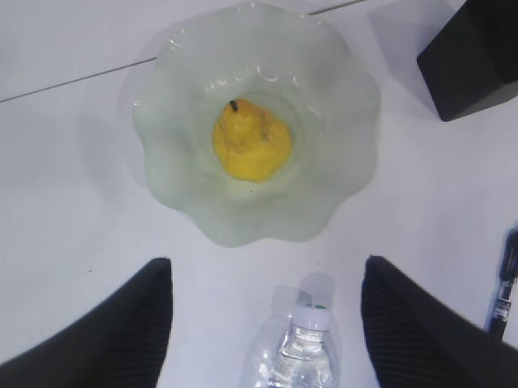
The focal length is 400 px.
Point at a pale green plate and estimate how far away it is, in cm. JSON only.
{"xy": [324, 195], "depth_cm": 35.5}
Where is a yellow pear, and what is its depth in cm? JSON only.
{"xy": [251, 145], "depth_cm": 32.9}
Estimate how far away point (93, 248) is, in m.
0.386
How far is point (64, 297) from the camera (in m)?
0.380
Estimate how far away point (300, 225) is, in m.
0.343
